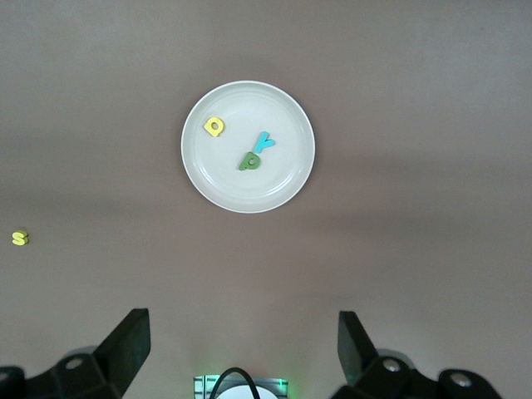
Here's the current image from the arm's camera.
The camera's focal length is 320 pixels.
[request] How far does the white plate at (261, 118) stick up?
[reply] 2.0 centimetres
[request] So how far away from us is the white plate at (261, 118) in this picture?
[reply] 47.8 centimetres
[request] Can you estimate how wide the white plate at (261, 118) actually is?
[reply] 19.7 centimetres
